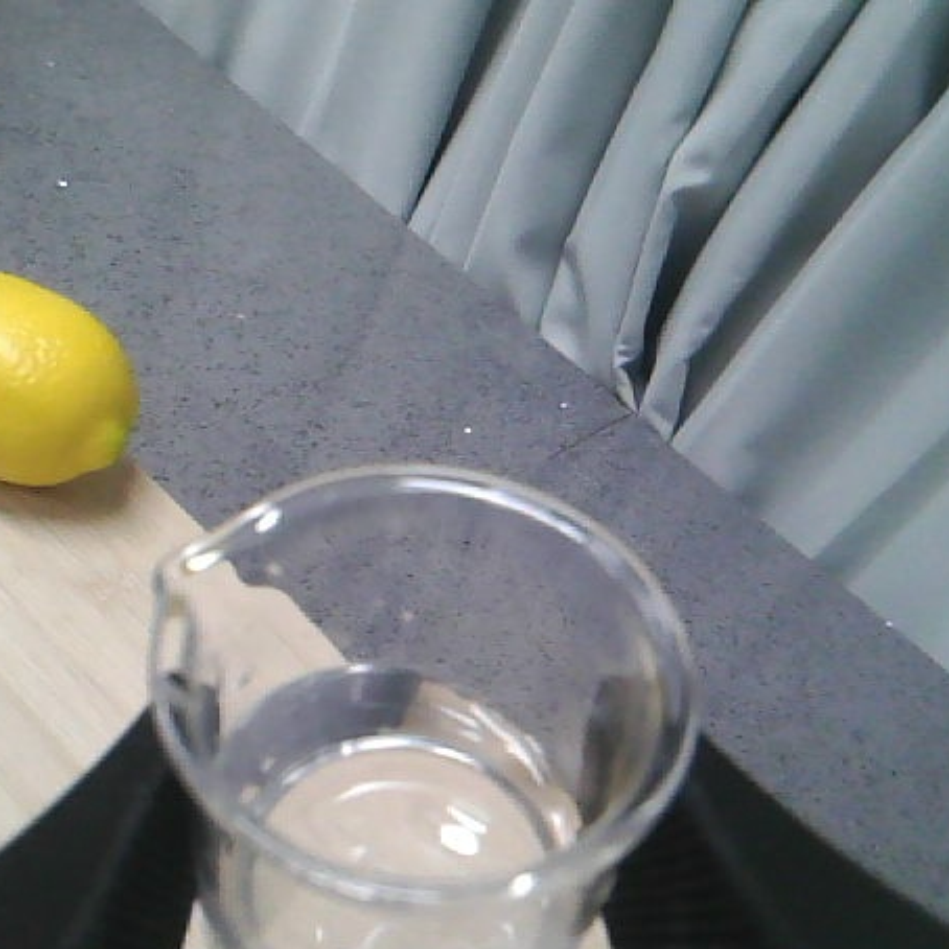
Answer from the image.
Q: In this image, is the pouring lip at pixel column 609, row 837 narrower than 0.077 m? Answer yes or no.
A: yes
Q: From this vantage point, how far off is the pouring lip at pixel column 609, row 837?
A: 9 cm
